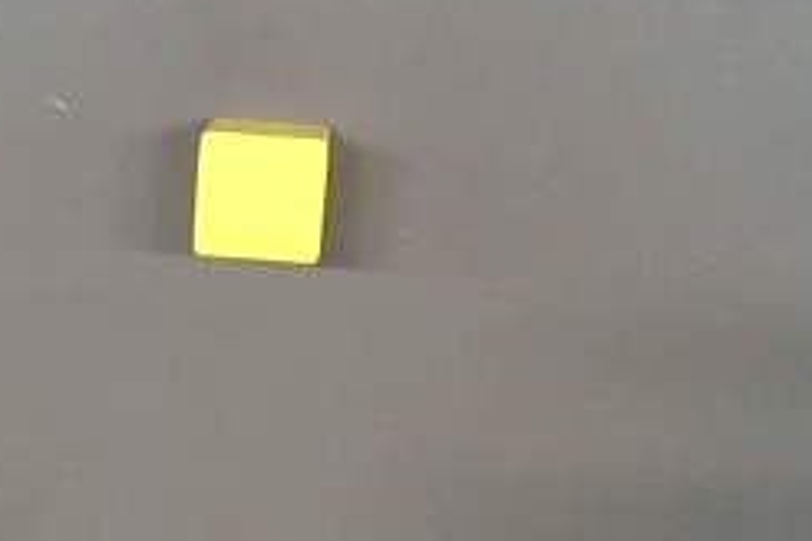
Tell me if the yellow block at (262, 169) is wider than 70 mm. nope
